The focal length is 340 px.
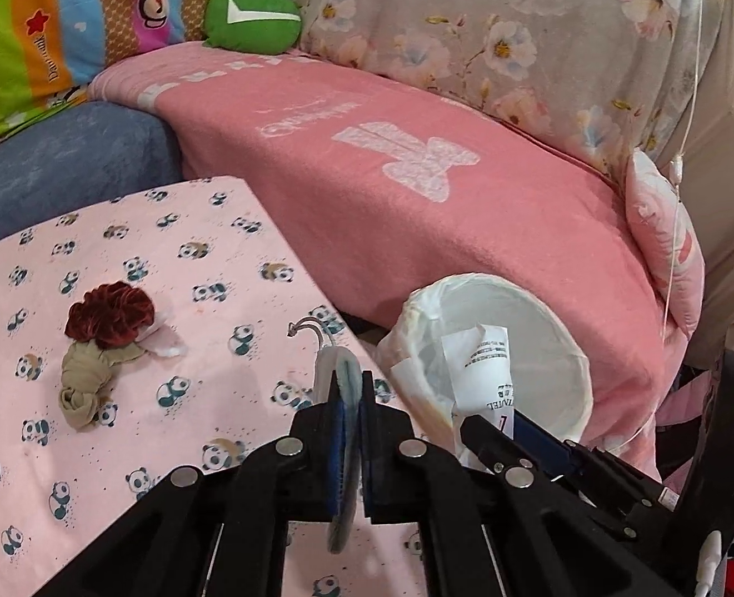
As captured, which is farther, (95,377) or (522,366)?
(522,366)

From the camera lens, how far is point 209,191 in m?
0.418

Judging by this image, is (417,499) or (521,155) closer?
(417,499)

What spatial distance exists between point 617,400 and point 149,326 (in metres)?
0.609

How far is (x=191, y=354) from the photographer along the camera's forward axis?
0.872ft

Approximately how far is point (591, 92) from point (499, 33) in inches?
11.69

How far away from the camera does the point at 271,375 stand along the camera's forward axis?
10.83 inches

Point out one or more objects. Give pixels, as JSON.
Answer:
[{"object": "panda-print cloth", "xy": [43, 486]}]

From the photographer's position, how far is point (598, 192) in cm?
71.5

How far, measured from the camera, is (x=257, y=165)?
0.503 meters

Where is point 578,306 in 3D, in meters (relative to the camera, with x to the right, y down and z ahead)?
(0.288, 0.011, 0.403)

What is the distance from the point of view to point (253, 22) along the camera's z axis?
0.807 m

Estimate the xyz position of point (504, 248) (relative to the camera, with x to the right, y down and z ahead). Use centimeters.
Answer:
(18.4, -6.6, 42.9)

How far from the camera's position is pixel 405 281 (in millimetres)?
489

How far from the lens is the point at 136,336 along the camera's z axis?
0.219 metres

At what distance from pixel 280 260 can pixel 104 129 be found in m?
0.578

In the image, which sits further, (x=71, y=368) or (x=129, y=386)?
(x=129, y=386)

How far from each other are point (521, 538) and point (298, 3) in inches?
54.81
